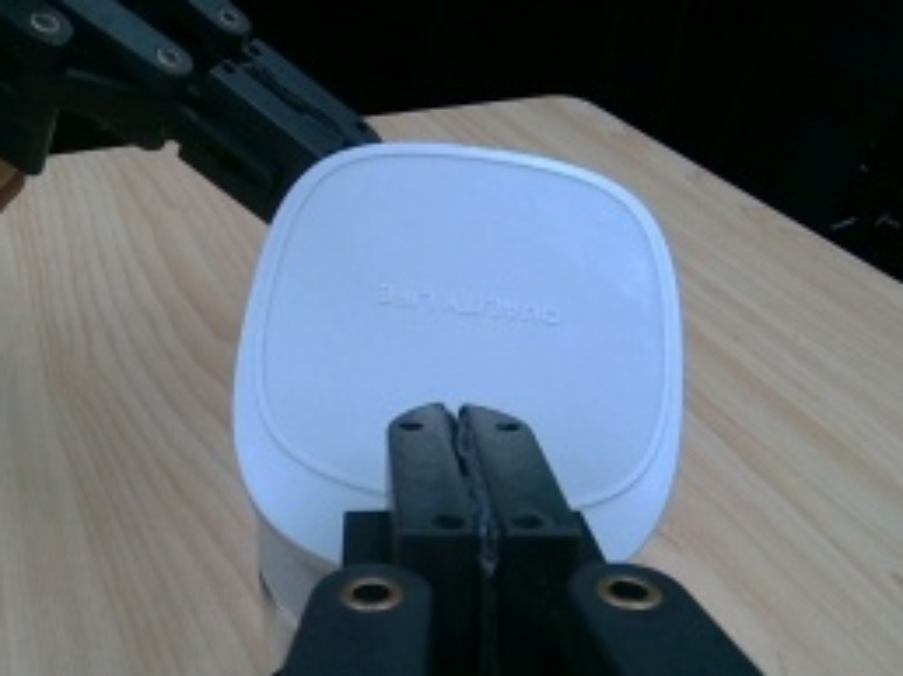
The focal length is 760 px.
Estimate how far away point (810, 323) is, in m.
0.375
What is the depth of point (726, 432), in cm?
31.0
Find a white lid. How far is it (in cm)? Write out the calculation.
Pixel: (467, 285)
Edge pixels: (239, 353), (680, 353)
Span in pixels = 680 - 239 = 441 px
True span: about 6.7 cm
Depth = focal length * true span / span in pixels = 760 * 6.7 / 441 = 11.5 cm
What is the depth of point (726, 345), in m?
0.357
